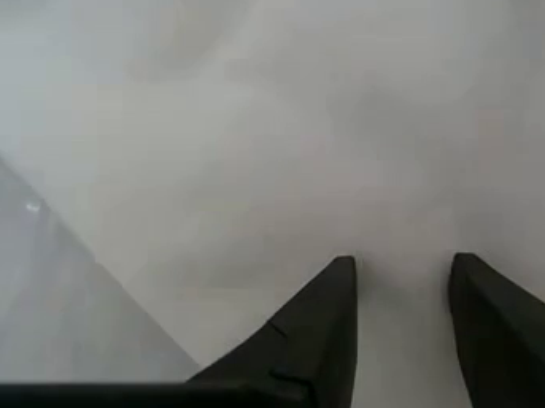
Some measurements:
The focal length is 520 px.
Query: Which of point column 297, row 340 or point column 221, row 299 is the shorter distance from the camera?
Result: Point column 297, row 340
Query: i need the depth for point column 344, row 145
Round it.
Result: About 12 cm
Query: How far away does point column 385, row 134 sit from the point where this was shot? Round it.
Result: About 11 cm
